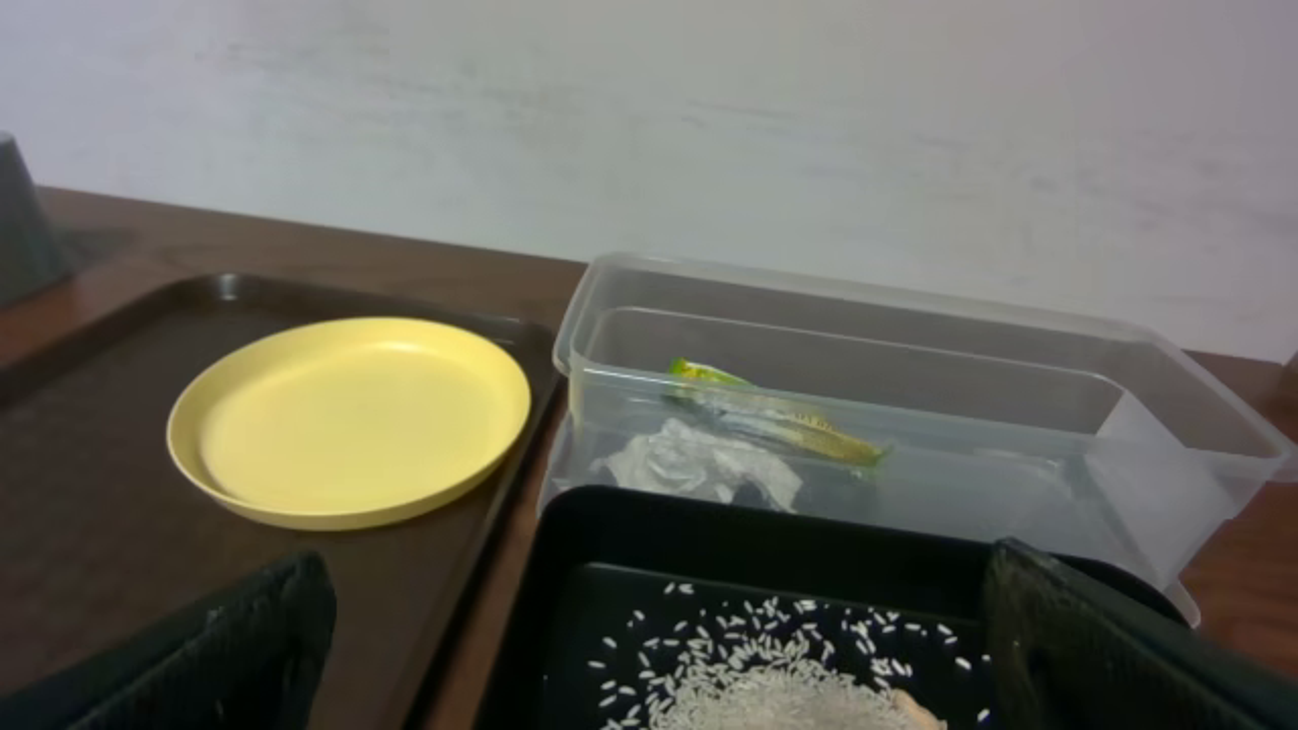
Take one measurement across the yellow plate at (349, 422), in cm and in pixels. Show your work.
Physical size: about 18.1 cm
Edge pixels: (169, 423), (524, 423)
Size in the image = 524 - 169 = 355 px
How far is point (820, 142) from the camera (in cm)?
53.7
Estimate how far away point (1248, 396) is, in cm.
53.2
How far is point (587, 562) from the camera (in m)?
0.31
